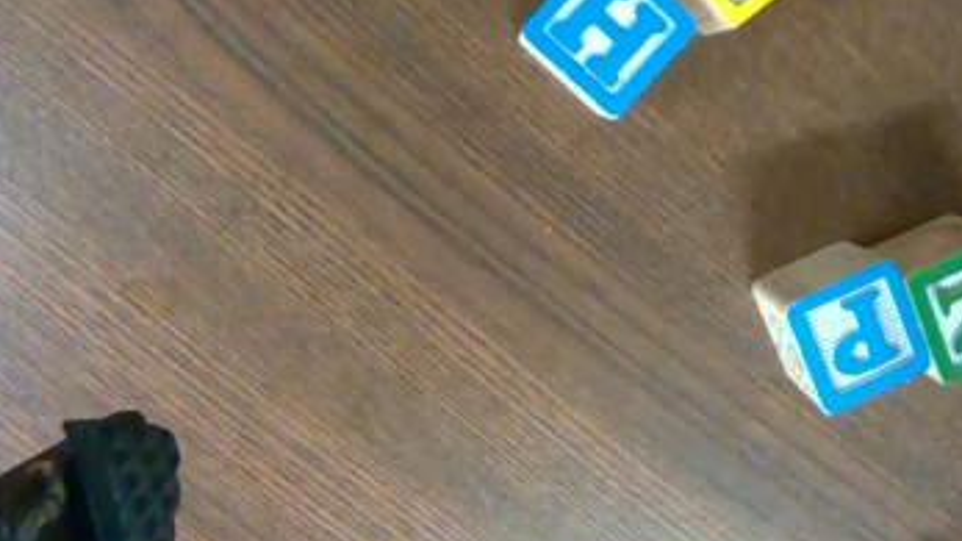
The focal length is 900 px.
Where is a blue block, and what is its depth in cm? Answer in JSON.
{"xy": [855, 323], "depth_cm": 21.6}
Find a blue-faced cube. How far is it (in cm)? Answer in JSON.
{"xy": [608, 31], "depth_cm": 20.5}
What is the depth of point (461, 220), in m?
0.233
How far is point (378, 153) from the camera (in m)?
0.229
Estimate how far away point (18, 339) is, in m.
0.220
